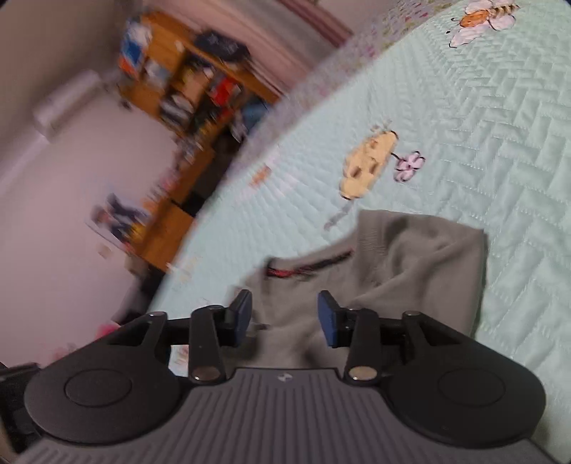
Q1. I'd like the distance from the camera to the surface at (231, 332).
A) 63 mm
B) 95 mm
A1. B

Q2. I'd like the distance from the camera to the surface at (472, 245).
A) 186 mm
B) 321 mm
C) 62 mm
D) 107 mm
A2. D

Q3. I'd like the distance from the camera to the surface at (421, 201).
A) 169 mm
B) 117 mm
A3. A

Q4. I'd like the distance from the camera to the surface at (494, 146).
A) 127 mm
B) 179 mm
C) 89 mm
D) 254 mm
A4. A

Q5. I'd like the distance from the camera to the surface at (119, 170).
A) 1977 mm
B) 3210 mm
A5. A

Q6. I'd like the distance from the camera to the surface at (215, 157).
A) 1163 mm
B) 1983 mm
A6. B

